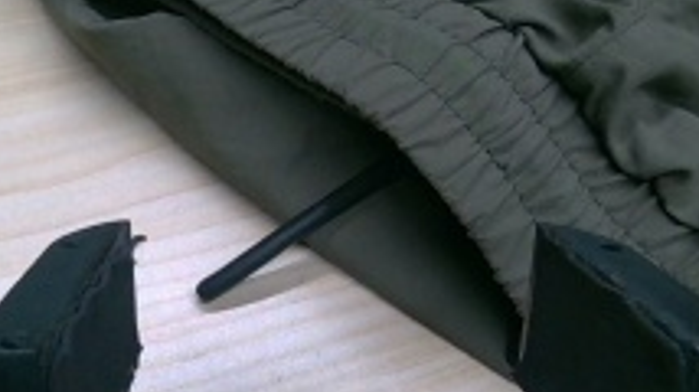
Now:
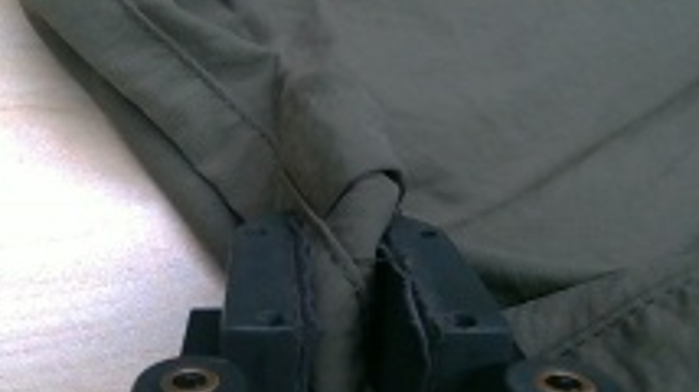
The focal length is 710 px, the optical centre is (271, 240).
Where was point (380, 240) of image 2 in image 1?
moved
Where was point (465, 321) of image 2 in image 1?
on the gripper
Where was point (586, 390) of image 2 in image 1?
on the gripper
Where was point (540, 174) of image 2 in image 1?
out of view
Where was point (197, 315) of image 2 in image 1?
on the gripper
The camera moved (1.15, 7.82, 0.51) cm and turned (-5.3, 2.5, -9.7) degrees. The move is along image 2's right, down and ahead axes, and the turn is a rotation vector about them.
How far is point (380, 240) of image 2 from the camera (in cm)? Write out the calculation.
Match in image 1: it moved, so can't triangulate
Estimated depth ≈ 10.1 cm
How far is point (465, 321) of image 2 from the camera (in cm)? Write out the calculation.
Match in image 1: it moves with the camera, so can't triangulate
Estimated depth ≈ 7.9 cm
